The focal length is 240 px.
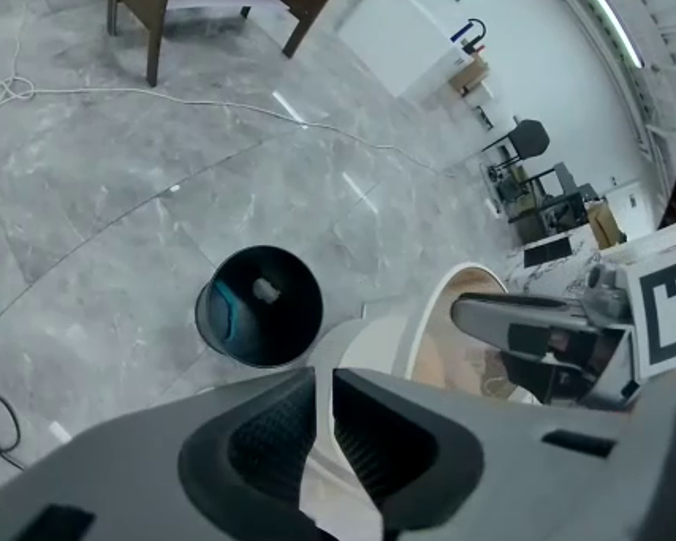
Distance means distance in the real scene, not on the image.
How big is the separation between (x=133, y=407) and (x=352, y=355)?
1.691 ft

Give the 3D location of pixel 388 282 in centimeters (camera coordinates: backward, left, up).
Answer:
(-94.8, -20.2, -4.8)

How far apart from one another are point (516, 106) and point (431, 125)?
115.36 inches

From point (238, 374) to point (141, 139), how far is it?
706mm

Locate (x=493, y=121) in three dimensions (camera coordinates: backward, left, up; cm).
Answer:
(-333.5, -274.1, 252.4)

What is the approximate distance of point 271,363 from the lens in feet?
1.351

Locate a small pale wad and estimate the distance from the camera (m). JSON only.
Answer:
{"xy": [268, 291], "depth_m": 0.604}

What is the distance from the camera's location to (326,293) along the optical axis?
763mm

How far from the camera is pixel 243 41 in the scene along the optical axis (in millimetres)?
779

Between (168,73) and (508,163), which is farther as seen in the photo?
(508,163)

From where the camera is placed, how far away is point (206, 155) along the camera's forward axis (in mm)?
608

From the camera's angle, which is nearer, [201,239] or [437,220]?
[201,239]

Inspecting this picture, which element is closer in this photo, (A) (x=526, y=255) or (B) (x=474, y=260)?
(B) (x=474, y=260)

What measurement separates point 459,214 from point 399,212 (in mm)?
706

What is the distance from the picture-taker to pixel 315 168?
0.852 m

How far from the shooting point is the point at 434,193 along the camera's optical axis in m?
1.378

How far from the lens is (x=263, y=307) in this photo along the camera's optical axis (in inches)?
24.12

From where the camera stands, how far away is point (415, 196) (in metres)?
1.231
